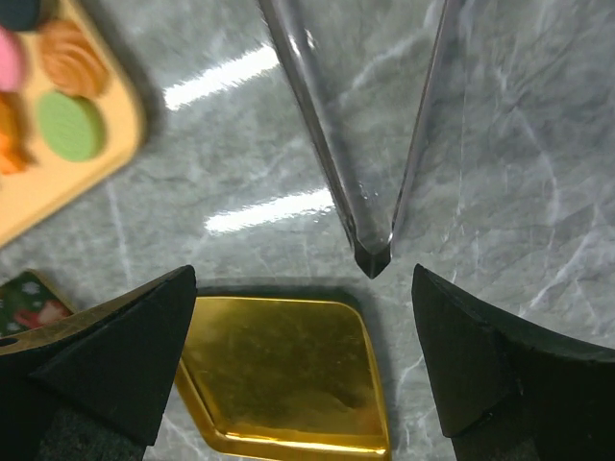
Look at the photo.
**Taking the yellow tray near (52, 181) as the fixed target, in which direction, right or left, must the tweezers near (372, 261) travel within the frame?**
left

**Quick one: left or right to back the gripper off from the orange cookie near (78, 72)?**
right

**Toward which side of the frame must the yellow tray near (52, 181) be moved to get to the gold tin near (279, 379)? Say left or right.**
right

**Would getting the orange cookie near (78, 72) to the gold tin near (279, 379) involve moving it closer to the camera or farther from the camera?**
farther

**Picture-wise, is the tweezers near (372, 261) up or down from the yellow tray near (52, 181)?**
down

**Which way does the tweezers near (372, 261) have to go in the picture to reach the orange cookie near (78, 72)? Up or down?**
up

